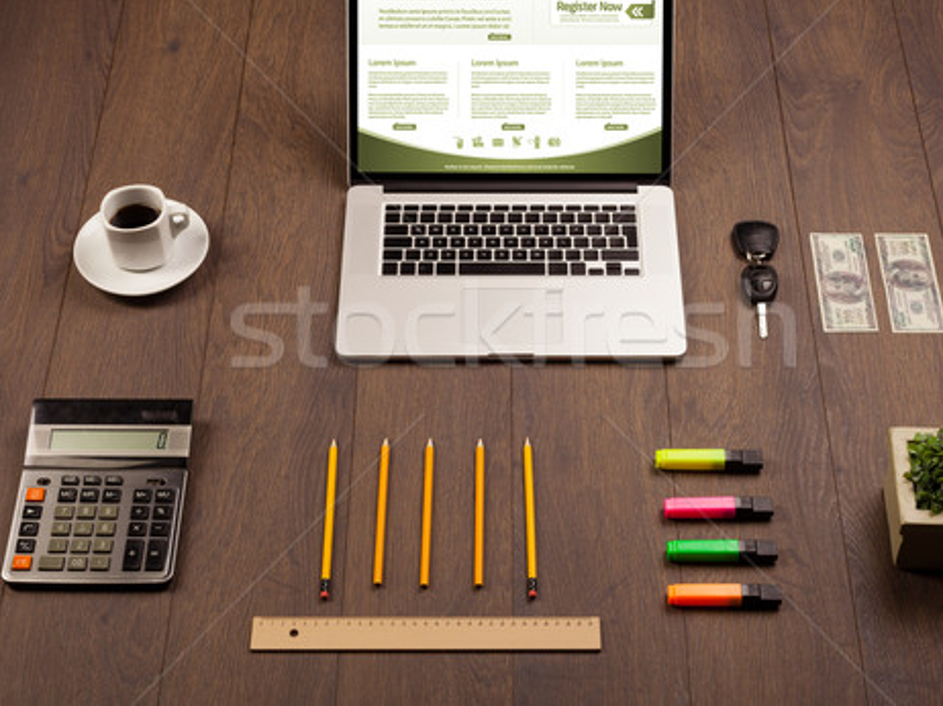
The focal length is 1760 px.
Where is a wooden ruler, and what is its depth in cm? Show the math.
Pixel: (425, 633)
Endpoints: (254, 633), (601, 633)
Size in the image = 601 - 254 = 347 px
Real size ~ 32.0 cm
Distance = focal length * real size / size in the image = 1760 * 32.0 / 347 = 162.3 cm
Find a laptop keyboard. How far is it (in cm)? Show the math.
Pixel: (511, 239)
Endpoints: (382, 239), (637, 239)
Size in the image = 637 - 382 = 255 px
Real size ~ 26.8 cm
Distance = focal length * real size / size in the image = 1760 * 26.8 / 255 = 185.0 cm
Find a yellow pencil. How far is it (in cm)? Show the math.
Pixel: (329, 519)
Endpoints: (323, 598), (333, 441)
Size in the image = sqrt((333 - 323)**2 + (598 - 441)**2) = 157 px
Real size ~ 15.2 cm
Distance = focal length * real size / size in the image = 1760 * 15.2 / 157 = 170.4 cm
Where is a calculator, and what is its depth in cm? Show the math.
Pixel: (101, 492)
Endpoints: (45, 584), (154, 400)
Size in the image = sqrt((154 - 45)**2 + (584 - 400)**2) = 214 px
Real size ~ 20.2 cm
Distance = focal length * real size / size in the image = 1760 * 20.2 / 214 = 166.1 cm
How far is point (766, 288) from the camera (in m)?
1.82
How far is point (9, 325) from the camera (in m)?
1.81
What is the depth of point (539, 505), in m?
1.70
